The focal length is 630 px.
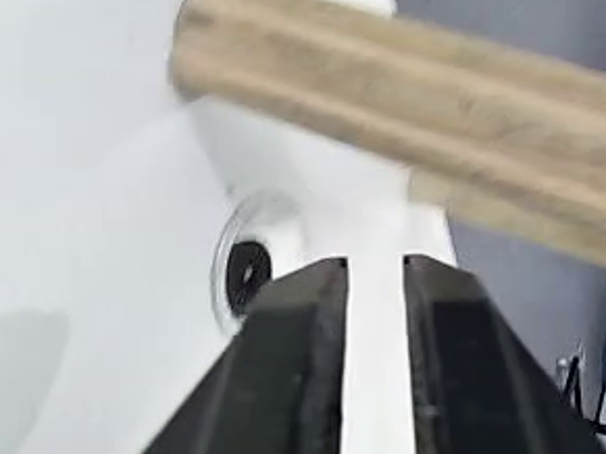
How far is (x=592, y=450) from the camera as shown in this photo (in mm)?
55

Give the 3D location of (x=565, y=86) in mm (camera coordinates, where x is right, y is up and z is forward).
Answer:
(60, 33, 138)

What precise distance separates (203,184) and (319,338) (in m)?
0.13

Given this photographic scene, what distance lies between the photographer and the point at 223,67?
7.19 inches

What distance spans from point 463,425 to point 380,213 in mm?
214

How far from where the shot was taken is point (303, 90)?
171 mm

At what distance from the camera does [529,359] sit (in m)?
0.07

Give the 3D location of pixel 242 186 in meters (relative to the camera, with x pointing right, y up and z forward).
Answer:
(-0.019, 0.013, 0.211)

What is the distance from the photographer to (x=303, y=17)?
0.576ft

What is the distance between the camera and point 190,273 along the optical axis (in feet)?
0.65

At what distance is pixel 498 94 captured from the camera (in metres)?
0.14

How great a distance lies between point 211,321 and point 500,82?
115 mm

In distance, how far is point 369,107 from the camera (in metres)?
0.16

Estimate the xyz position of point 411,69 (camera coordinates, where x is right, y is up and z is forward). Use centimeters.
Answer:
(2.7, 4.0, 15.8)

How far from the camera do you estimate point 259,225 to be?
0.716 feet
